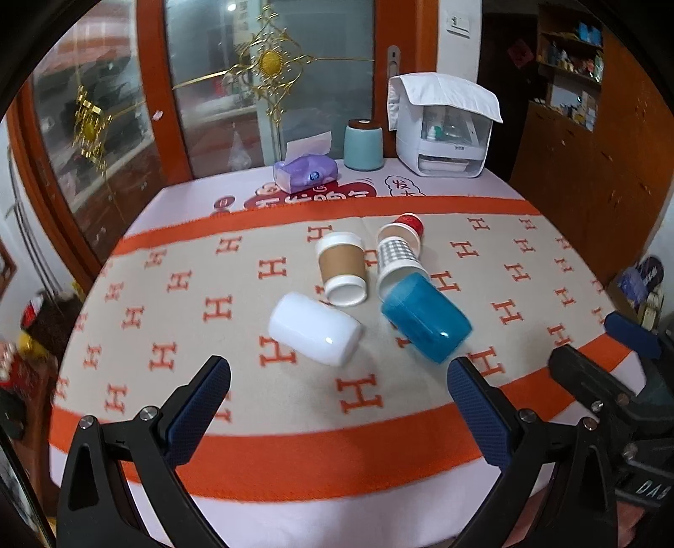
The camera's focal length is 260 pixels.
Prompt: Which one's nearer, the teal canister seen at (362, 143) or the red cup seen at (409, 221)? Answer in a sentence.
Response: Checking the teal canister seen at (362, 143) against the red cup seen at (409, 221), the one with less depth is the red cup.

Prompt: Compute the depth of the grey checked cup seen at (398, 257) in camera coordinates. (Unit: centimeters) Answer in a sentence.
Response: The grey checked cup seen at (398, 257) is at a depth of 33.1cm.

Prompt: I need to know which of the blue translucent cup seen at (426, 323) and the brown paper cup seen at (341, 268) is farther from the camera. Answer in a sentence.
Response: Out of the blue translucent cup seen at (426, 323) and the brown paper cup seen at (341, 268), the one further from the camera is the brown paper cup.

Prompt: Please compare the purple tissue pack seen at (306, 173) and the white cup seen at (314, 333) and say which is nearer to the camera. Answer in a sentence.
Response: Between the white cup seen at (314, 333) and the purple tissue pack seen at (306, 173), the nearer to the camera turns out to be the white cup.

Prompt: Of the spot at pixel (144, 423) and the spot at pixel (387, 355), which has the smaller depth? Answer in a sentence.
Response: Of the spot at pixel (387, 355) and the spot at pixel (144, 423), the one nearer the lens is the spot at pixel (144, 423).

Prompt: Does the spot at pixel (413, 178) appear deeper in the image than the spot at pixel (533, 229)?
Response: Yes

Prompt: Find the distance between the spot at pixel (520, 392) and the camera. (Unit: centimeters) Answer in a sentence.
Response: The spot at pixel (520, 392) appears at a camera distance of 25.6cm.

